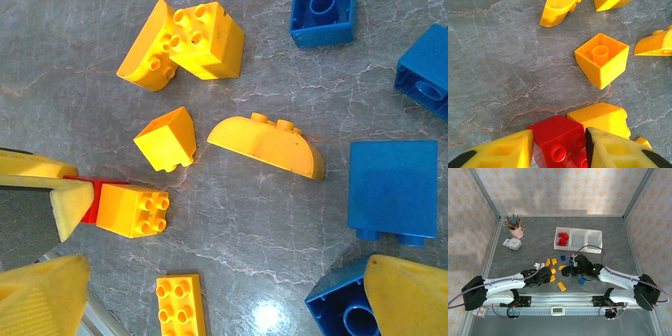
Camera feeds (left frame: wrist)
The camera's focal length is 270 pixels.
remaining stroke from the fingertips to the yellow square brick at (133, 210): 8.2 centimetres
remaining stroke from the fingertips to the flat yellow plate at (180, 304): 5.6 centimetres
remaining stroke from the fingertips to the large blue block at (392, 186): 2.9 centimetres
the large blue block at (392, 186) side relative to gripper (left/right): right
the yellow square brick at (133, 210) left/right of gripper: left
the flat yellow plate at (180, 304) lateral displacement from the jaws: left by 3.2 centimetres
